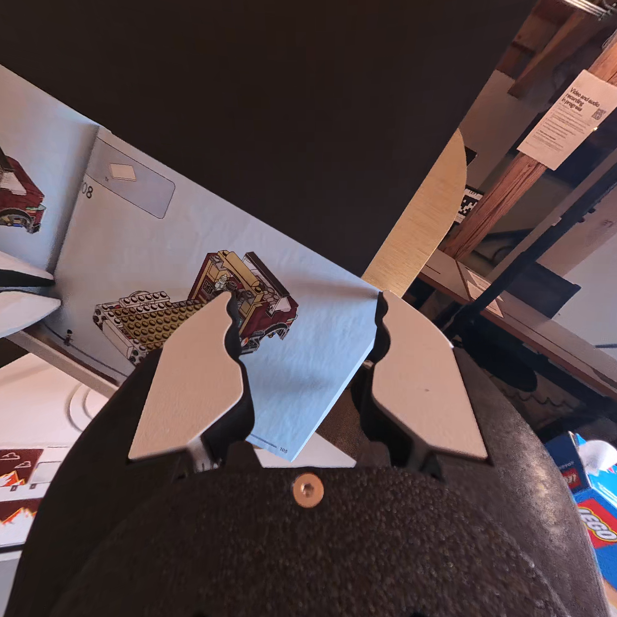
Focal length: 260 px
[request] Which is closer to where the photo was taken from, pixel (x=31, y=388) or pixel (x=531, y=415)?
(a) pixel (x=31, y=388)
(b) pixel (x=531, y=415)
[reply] (a)
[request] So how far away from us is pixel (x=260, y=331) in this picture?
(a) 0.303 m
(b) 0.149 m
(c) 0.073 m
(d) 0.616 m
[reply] (b)
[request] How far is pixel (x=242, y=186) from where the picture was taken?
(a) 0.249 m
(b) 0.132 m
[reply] (b)
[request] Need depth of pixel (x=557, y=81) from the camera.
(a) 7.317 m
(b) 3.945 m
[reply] (b)
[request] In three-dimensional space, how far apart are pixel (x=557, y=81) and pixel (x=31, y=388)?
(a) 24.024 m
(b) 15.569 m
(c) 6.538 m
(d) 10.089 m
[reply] (c)
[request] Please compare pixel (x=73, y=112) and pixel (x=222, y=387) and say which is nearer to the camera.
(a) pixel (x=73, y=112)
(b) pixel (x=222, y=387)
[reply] (b)
